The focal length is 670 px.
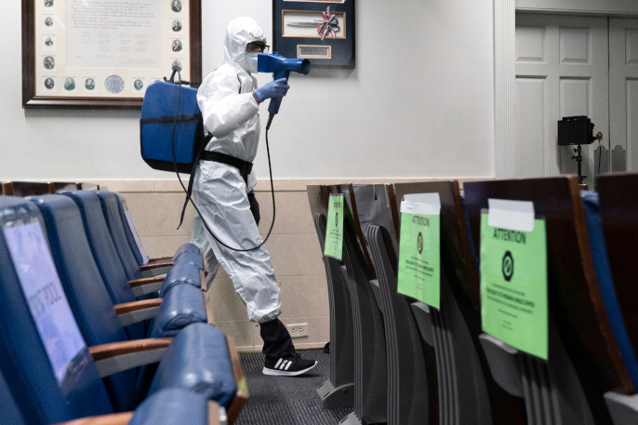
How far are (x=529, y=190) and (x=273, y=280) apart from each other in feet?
7.80

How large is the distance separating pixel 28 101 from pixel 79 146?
343 millimetres

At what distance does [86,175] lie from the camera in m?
3.71

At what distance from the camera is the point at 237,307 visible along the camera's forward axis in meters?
3.73

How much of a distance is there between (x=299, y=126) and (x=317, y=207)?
142cm

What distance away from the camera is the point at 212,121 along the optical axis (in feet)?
9.56

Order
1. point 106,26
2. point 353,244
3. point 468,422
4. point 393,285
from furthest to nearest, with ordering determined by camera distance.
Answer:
point 106,26 → point 353,244 → point 393,285 → point 468,422

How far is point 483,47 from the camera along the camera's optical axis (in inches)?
157

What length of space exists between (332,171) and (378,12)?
0.98 metres

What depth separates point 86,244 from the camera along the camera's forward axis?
1.34 meters

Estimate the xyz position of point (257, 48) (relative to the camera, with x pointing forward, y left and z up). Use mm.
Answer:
(3200, 295, 785)

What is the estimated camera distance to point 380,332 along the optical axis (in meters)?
1.95

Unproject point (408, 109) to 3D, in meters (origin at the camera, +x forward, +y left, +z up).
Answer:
(3.93, -0.54, 0.62)

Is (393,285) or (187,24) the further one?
(187,24)

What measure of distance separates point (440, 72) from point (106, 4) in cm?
193

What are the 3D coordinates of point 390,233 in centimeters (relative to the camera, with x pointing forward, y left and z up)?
(144, -15, -5)

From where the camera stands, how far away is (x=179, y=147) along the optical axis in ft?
10.0

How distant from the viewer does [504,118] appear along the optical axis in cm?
396

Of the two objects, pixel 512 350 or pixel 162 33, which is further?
pixel 162 33

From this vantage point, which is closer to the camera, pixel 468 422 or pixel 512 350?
pixel 512 350

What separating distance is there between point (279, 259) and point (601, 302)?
3.18 meters

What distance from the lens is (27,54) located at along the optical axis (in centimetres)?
362

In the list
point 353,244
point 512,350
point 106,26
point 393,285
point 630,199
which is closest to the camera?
point 630,199
